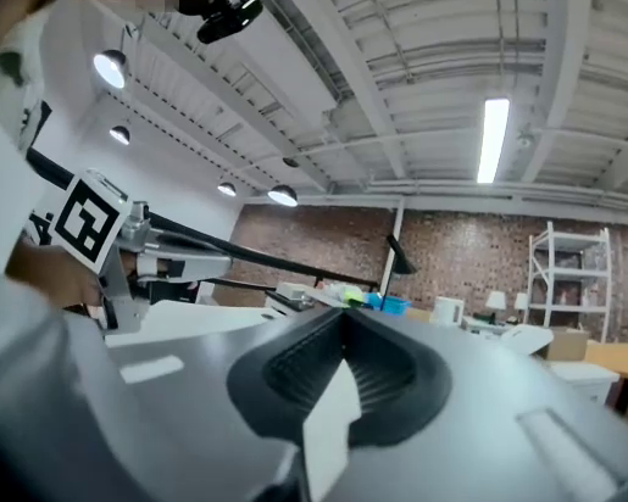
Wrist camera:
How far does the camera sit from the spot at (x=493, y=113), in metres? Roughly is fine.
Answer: 0.73 metres
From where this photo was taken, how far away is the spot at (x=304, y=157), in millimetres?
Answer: 3245 millimetres
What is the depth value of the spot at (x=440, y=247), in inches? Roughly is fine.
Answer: 94 inches
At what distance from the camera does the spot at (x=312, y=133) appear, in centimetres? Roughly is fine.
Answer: 259 centimetres
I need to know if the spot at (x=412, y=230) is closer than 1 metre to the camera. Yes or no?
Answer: No
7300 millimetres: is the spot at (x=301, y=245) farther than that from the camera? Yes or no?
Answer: No
